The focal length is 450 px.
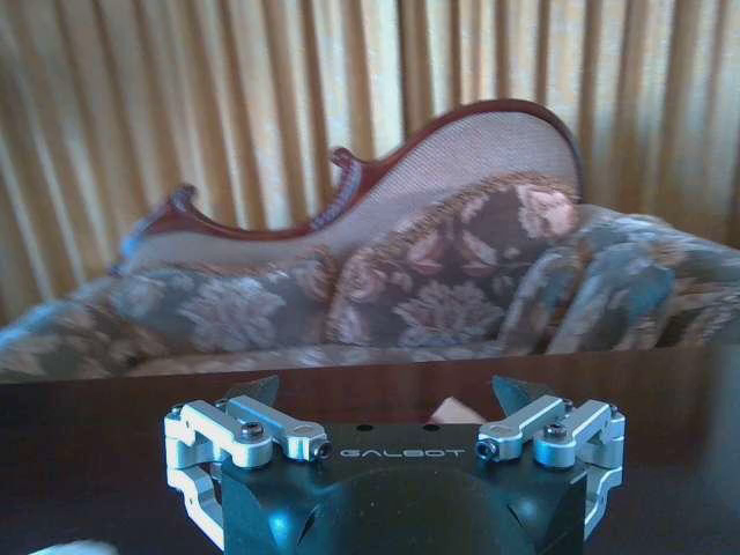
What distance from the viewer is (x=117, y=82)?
1.979 meters

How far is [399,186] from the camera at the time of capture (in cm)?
151.7

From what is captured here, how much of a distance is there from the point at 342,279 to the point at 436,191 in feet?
1.374

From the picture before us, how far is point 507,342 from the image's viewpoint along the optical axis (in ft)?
3.740

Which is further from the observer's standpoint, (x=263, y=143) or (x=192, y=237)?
(x=263, y=143)

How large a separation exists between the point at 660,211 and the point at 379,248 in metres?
1.512

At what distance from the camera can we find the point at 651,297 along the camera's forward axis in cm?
72.3

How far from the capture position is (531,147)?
1441mm

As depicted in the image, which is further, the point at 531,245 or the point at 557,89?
the point at 557,89

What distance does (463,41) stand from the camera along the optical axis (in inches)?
75.59

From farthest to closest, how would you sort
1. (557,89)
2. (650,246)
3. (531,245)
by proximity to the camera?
(557,89)
(531,245)
(650,246)

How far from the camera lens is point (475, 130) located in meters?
1.467

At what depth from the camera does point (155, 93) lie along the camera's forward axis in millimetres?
1988

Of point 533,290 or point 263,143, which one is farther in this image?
point 263,143

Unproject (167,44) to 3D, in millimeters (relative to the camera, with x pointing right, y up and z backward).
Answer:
(-850, 1010, -1924)

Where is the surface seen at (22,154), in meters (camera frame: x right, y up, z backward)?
(-1.594, 0.584, -2.084)

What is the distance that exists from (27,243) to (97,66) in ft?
3.061

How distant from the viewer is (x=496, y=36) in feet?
6.247

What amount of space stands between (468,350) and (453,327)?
0.079m

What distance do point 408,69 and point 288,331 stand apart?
125.7 centimetres

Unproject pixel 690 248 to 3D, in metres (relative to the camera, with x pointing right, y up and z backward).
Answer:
(0.700, 0.068, -0.963)

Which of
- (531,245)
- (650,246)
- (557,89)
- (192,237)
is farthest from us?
(557,89)

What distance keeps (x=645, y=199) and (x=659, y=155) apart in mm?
197
